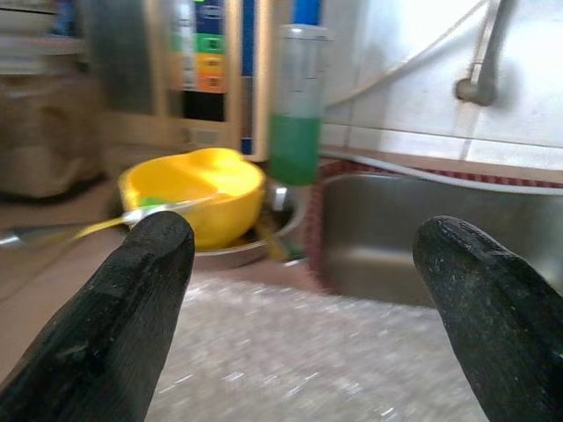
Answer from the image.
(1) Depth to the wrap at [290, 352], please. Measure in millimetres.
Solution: I'd say 187mm.
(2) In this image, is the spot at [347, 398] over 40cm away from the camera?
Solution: No.
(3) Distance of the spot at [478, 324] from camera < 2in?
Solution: No.
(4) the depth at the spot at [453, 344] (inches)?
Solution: The camera is 3.4in from the spot at [453, 344].
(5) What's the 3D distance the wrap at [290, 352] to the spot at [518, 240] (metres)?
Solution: Looks like 0.490m.
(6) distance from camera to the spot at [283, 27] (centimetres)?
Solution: Around 36.7cm.
